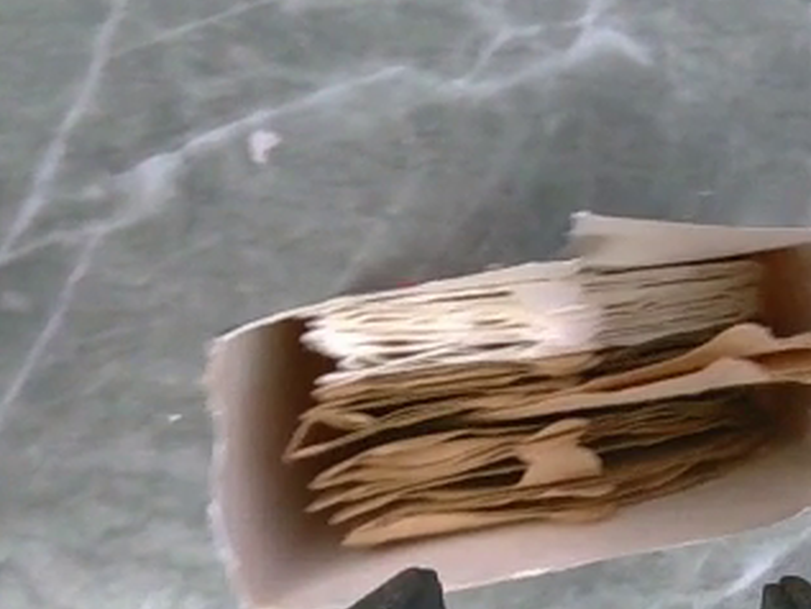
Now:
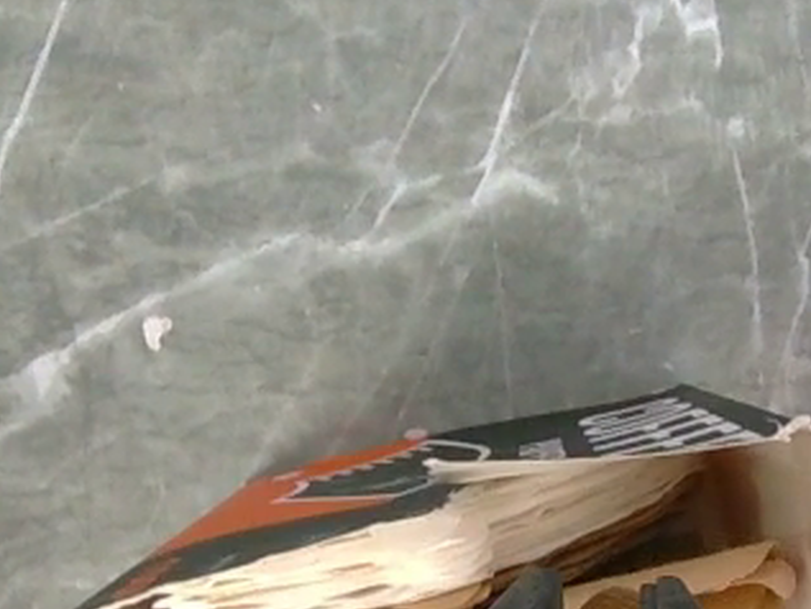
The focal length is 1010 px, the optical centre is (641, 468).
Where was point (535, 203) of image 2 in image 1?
[627, 62]
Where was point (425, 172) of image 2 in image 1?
[529, 22]
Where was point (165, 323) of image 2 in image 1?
[272, 138]
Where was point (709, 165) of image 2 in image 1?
[790, 44]
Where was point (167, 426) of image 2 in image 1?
[264, 236]
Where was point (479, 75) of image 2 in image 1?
out of view
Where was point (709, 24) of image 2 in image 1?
out of view
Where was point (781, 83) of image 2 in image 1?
out of view
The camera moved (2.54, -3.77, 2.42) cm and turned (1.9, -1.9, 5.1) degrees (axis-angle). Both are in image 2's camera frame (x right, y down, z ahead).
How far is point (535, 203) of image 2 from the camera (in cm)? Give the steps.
Match in image 1: (627, 62)
Lens distortion: small
Corrected for the turn = (627, 62) rotated by (-1.9, 1.9, -5.1) degrees = (626, 102)
Disparity in y = 102 − 203 = -101 px
Pixels from centre = 102 − 468 = -366 px
Depth = (focal length × move down − pixels from centre × move ahead) ÷ disparity = (1010 × (-3.77) − (-366) × 2.42) ÷ (-101) = (-3807.7 − (-885.72)) ÷ (-101) = -2921.98 ÷ (-101) = 28.9 cm
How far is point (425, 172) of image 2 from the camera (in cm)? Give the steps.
Match in image 1: (529, 22)
Lens distortion: small
Corrected for the turn = (529, 22) rotated by (-1.9, 1.9, -5.1) degrees = (527, 73)
Disparity in x = 527 − 425 = 102 px
Pixels from centre = 527 − 641 = -114 px
Depth = (focal length × move right − pixels from centre × move ahead) ÷ disparity = (1010 × 2.54 − (-114) × 2.42) ÷ 102 = (2565.4 − (-275.88)) ÷ 102 = 2841.28 ÷ 102 = 27.9 cm
